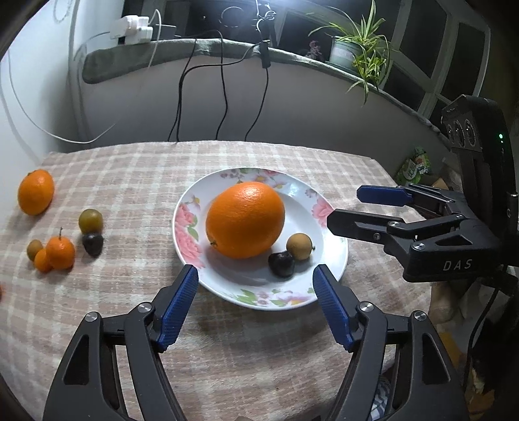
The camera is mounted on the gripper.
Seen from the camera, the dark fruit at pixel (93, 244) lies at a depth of 15 cm.
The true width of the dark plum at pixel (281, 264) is 2 cm.
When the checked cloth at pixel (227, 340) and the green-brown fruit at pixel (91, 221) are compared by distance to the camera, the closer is the checked cloth.
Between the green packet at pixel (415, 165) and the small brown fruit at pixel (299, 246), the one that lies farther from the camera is the green packet.
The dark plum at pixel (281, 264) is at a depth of 18 cm.
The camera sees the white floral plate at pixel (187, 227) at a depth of 18 cm.
